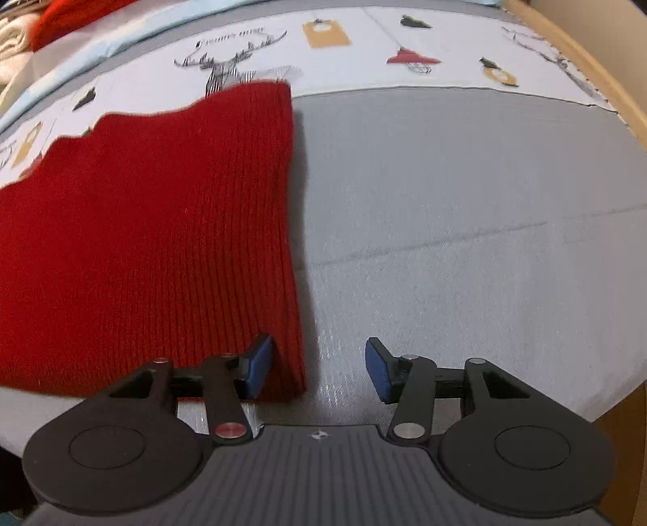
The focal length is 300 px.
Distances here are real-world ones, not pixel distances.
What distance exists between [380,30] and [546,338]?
47.1cm

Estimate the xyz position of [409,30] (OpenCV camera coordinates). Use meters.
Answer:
(0.143, -0.391, 0.355)

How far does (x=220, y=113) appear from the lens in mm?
227

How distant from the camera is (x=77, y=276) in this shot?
165 millimetres

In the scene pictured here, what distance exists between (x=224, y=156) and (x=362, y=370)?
182 mm

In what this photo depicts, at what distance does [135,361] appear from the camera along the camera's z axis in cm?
14.2

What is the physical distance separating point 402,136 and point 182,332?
24.4cm

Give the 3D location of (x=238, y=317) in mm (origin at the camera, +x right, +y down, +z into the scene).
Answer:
(-43, 23, 155)

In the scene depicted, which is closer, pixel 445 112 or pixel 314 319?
pixel 314 319

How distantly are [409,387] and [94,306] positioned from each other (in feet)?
0.62

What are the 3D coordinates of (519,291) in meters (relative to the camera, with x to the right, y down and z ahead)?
(0.154, 0.014, 0.197)

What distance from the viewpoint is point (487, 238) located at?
21.4 centimetres

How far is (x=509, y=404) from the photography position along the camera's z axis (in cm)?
6.0

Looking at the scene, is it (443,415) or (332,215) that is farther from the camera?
(332,215)

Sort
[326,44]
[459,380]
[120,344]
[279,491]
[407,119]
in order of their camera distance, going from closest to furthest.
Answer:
[279,491] → [459,380] → [120,344] → [407,119] → [326,44]

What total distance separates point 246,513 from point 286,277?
13.4 cm

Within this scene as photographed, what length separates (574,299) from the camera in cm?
19.1

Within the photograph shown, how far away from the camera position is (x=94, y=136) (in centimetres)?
25.5

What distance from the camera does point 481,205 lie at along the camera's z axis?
0.23 m

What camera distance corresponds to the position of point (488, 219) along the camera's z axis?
220 mm

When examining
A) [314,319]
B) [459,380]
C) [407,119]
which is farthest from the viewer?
[407,119]

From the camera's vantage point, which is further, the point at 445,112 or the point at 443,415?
the point at 445,112

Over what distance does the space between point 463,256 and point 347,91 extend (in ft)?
0.71
